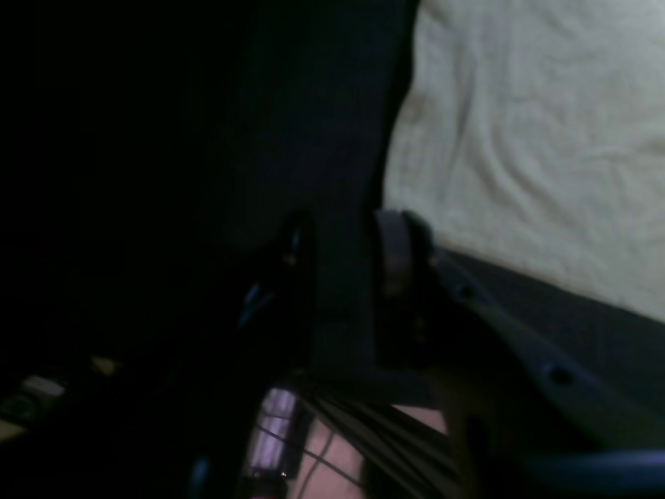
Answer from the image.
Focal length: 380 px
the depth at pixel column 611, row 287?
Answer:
about 22.2 centimetres
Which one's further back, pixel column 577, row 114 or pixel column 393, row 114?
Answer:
pixel column 577, row 114
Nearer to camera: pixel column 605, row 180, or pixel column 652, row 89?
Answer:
pixel column 605, row 180
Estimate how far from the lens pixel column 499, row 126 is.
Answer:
about 19.3 centimetres
